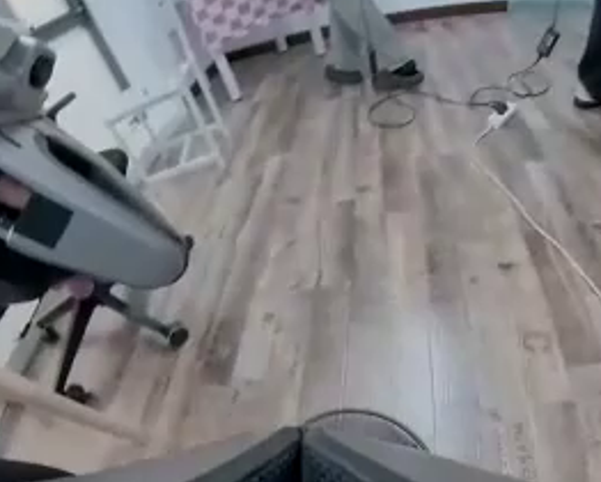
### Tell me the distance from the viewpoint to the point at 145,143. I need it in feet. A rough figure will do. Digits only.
7

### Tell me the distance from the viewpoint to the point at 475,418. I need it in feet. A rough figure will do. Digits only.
2

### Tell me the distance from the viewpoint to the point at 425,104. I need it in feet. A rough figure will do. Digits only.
5

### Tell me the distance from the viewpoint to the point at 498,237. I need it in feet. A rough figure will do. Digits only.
3

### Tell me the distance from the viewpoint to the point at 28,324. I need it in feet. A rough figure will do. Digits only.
4

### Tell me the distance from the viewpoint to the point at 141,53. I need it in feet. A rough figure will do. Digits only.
6

